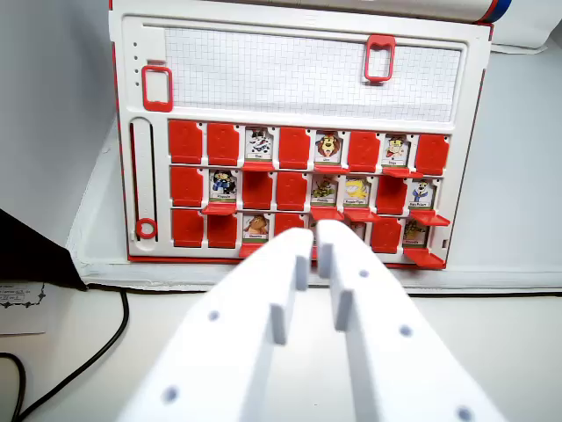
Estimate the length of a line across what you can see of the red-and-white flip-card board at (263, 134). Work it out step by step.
Actual span ≈ 31.1 cm
Endpoints: (119, 130), (470, 142)
Span in the image = √((470 - 119)² + (142 - 130)²) = 351 px
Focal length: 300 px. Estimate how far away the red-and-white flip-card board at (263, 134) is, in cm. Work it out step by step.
Depth = focal length · actual span / span in the image = 300 · 31.1 / 351 = 26.6 cm
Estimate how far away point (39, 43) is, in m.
0.252
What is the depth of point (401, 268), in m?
0.312
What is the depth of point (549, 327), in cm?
30.9
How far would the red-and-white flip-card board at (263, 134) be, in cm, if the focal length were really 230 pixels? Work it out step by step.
Depth = focal length · actual span / span in the image = 230 · 31.1 / 351 = 20.4 cm
